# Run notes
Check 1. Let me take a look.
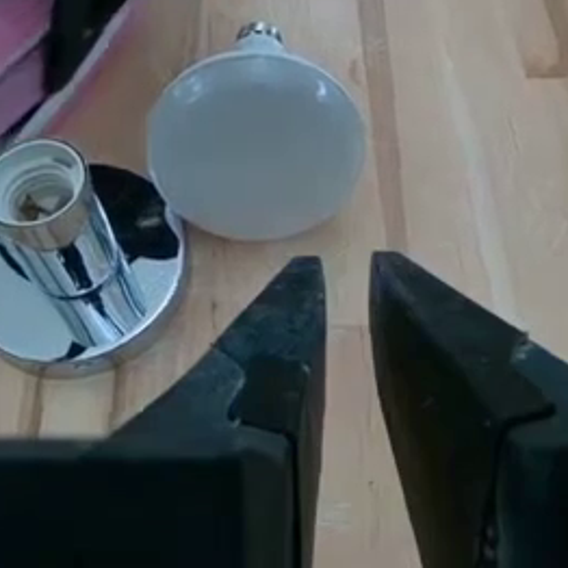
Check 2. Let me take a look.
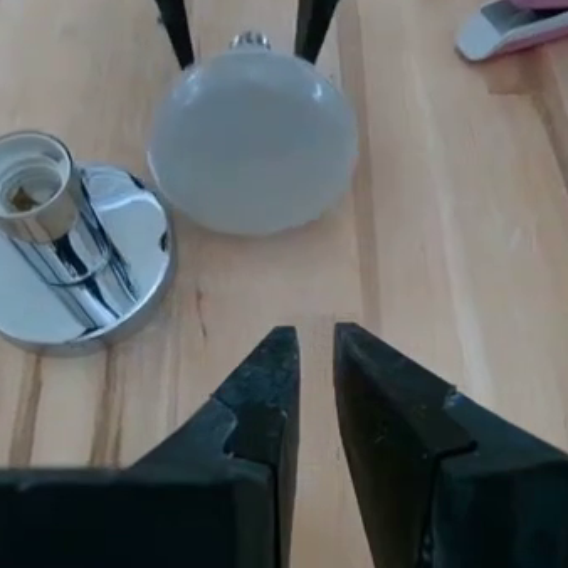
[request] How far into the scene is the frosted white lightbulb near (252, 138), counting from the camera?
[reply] ~9.3 in
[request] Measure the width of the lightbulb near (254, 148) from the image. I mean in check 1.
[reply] ~3.5 in
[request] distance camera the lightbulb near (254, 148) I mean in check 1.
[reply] ~11.8 in
